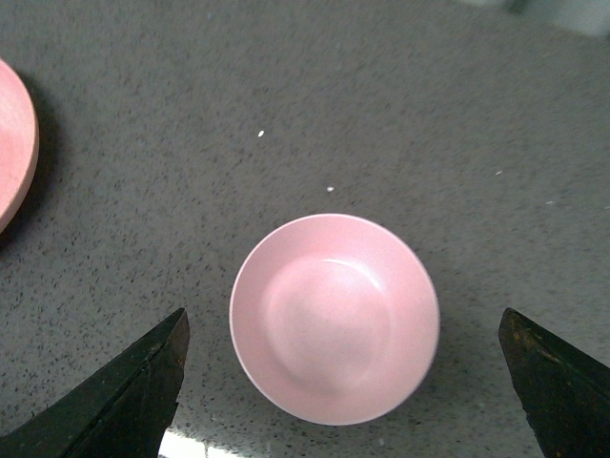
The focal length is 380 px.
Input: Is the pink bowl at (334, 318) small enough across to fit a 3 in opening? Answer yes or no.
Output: No
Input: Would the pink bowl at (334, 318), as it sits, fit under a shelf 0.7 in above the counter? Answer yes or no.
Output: No
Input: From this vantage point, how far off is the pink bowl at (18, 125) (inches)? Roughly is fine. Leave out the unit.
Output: 12
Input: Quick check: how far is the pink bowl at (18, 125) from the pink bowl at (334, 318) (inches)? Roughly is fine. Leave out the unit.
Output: 11
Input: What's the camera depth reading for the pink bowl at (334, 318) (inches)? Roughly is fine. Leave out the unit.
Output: 10
